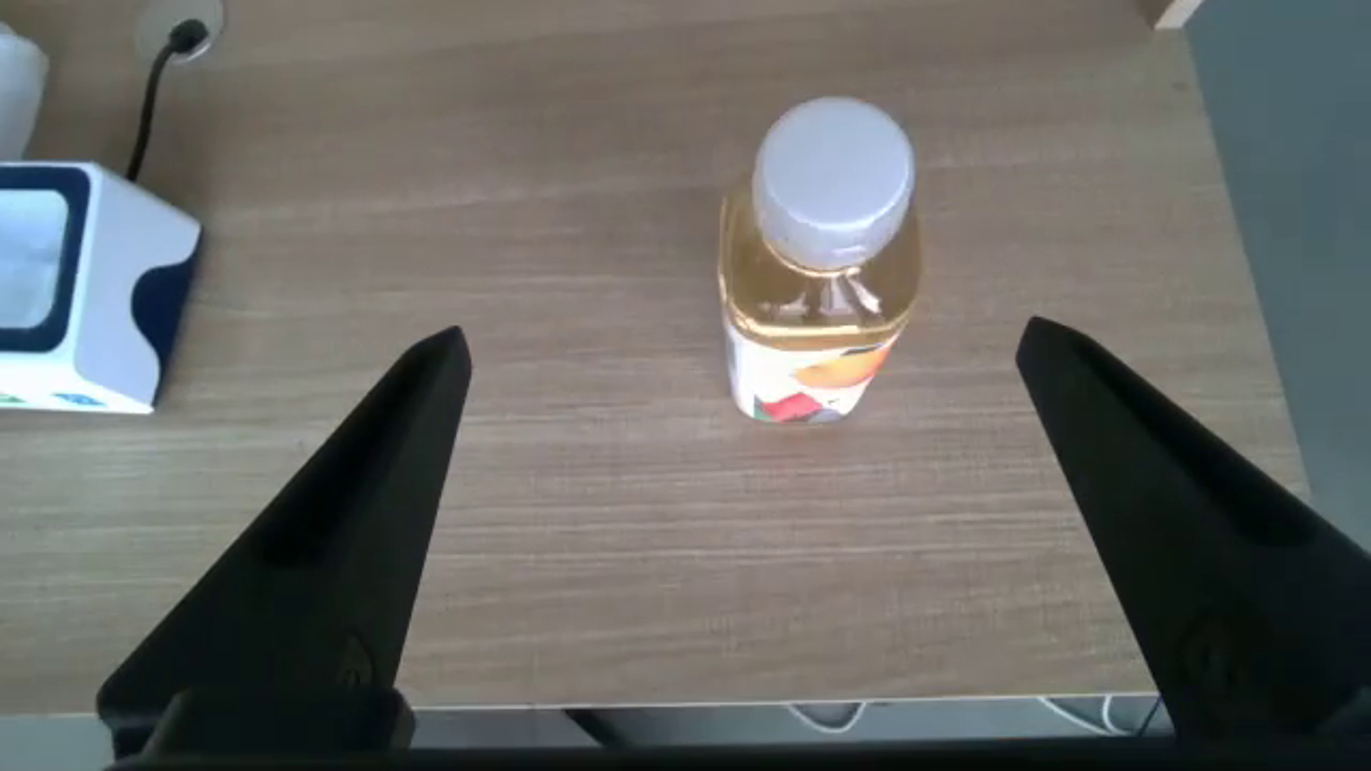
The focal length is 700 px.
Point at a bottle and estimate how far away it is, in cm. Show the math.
Position in the image: (825, 279)
Opposite edges: (718, 260), (920, 260)
Size in pixels = 920 - 718 = 202 px
Real size ≈ 6.2 cm
Depth = focal length * real size / size in pixels = 700 * 6.2 / 202 = 21.5 cm
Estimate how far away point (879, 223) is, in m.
0.175
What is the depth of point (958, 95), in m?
0.387
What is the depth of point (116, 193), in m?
0.336
